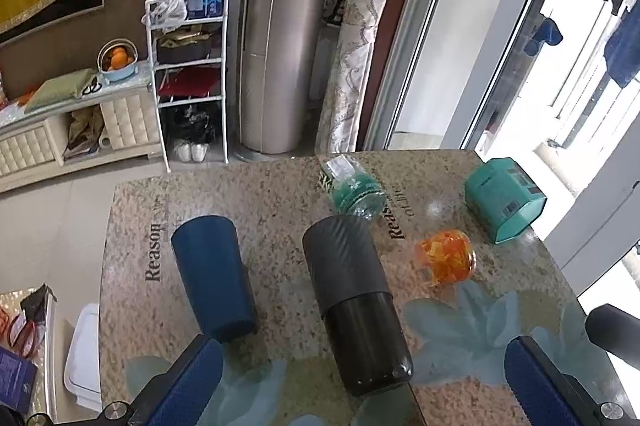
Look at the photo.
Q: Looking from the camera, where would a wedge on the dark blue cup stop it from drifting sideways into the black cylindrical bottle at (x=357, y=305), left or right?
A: Right
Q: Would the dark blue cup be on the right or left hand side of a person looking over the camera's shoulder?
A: Left
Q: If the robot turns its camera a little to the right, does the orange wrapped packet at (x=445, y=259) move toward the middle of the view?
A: Yes
